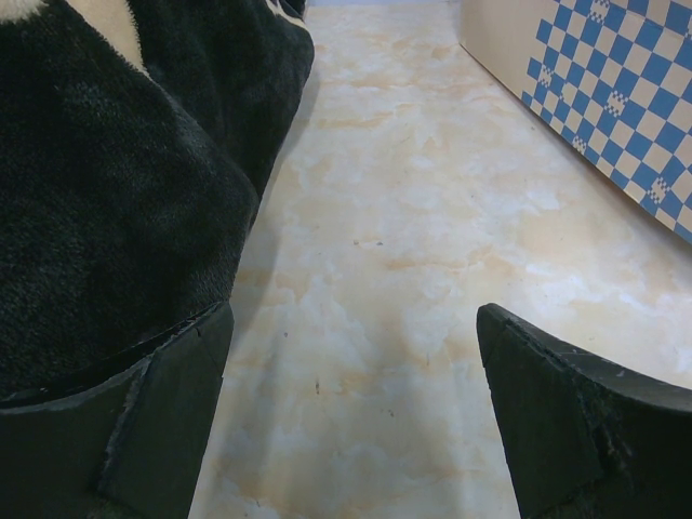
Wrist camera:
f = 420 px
The distance from the camera to pixel (x=394, y=227) is 260 mm.
As the crow flies, pixel (x=421, y=463) to pixel (x=338, y=462) is 37 mm.
In this image, the depth of pixel (x=421, y=463) is roughly 186 mm.
Seen from the camera, pixel (x=111, y=284) lies at a depth of 141 mm.
The distance between the lens and pixel (x=629, y=362) is 199 mm.
From the lens, pixel (x=496, y=265) is about 237 mm away.
Pixel (x=338, y=462) and pixel (x=205, y=418) differ in depth, and the closer of them is pixel (x=205, y=418).
The estimated distance from pixel (x=111, y=284) to pixel (x=496, y=265) is 189 mm.
